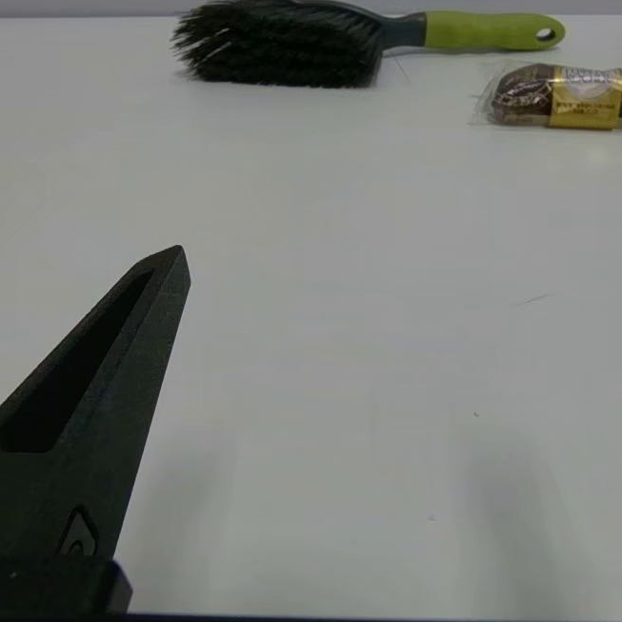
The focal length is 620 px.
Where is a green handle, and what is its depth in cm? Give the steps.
Position in the image: (460, 30)
Edges: (427, 29), (565, 32)
Apparent span = √((565 − 427)² + (32 − 29)²) = 138 px
True span ≈ 11.4 cm
Depth = focal length × true span ÷ apparent span = 620 × 11.4 ÷ 138 = 51.2 cm
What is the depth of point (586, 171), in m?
0.37
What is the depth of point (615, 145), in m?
0.40
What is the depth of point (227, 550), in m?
0.20
